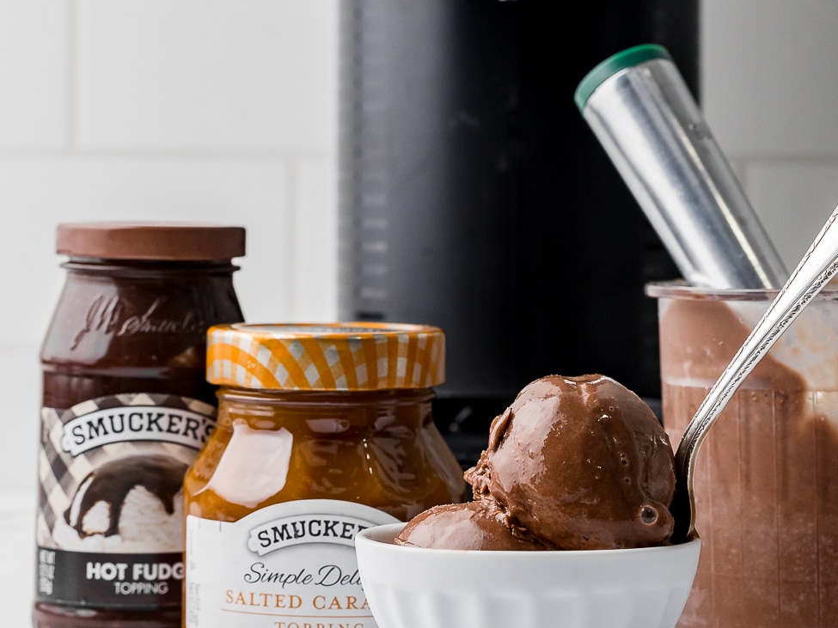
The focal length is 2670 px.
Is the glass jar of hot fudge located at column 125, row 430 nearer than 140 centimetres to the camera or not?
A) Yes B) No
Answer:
A
